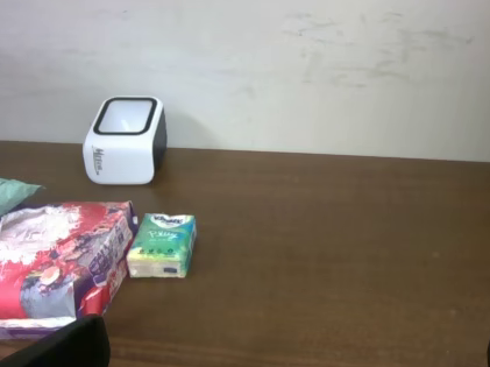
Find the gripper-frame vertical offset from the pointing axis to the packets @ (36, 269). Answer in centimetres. down 9.0cm
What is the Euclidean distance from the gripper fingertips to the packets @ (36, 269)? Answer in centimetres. 26.1cm
